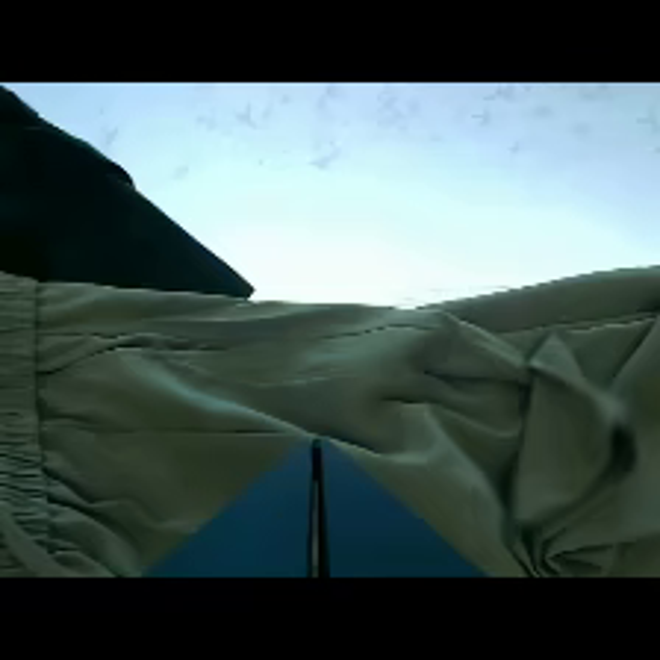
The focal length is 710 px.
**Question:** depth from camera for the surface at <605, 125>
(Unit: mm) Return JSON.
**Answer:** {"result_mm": 562}

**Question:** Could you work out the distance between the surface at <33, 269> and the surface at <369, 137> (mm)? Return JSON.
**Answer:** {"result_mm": 276}

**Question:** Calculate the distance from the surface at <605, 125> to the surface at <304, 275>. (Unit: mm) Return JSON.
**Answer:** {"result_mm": 273}

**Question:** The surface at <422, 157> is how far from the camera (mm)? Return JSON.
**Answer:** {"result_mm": 558}

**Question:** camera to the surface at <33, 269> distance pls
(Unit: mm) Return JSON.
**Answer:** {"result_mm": 492}

